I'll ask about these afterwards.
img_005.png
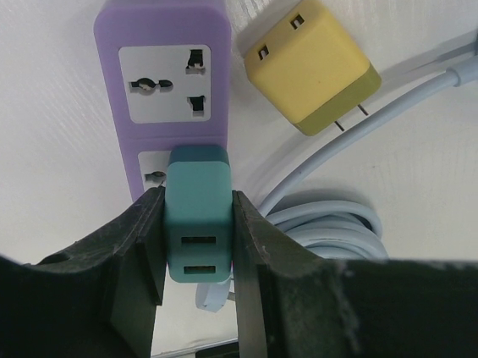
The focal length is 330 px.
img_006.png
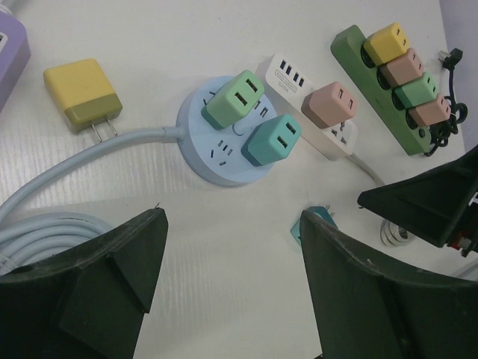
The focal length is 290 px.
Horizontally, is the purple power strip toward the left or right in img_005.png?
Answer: left
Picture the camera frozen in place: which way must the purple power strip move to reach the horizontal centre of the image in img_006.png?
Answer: right
